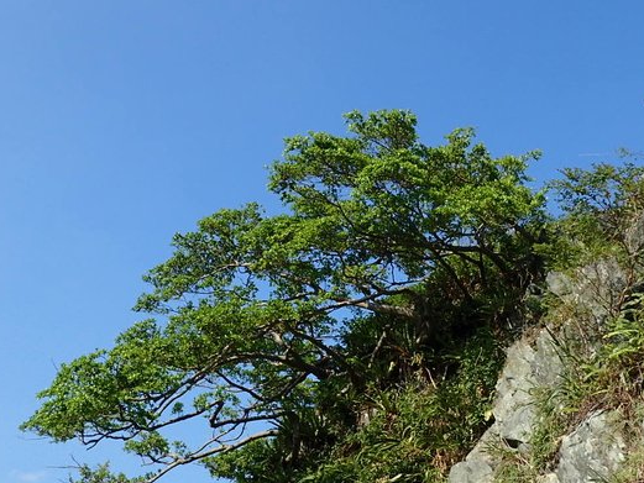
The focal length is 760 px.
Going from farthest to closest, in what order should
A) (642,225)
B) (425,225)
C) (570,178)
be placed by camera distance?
(425,225)
(570,178)
(642,225)

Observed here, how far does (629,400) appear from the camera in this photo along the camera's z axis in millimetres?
7914

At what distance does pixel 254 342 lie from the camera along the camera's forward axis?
44.8ft

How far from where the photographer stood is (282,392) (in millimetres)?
14699

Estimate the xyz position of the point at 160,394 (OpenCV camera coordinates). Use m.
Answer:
(-2.81, 2.68, 13.24)

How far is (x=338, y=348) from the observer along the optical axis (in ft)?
48.9

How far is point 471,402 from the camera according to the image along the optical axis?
12.2 meters

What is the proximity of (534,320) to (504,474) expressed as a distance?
3461 millimetres

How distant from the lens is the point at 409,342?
14265mm

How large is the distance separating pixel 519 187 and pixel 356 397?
16.0ft

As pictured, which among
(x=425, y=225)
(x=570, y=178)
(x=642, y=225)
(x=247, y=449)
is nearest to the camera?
(x=642, y=225)

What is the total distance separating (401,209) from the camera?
13.1 meters

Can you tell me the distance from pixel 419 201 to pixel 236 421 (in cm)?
548

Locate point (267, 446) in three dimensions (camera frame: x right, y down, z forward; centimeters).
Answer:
(-110, 417, 1535)

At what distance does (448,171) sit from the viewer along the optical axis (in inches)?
539

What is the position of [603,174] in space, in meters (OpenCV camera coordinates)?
(3.96, -0.93, 10.64)

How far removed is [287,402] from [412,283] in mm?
3404

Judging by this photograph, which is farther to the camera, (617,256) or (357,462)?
(357,462)

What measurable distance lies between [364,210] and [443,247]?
1.64 m

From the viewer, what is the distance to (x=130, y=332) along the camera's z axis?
13.4 meters

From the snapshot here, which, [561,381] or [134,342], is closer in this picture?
[561,381]

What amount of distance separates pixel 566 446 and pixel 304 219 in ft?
23.1
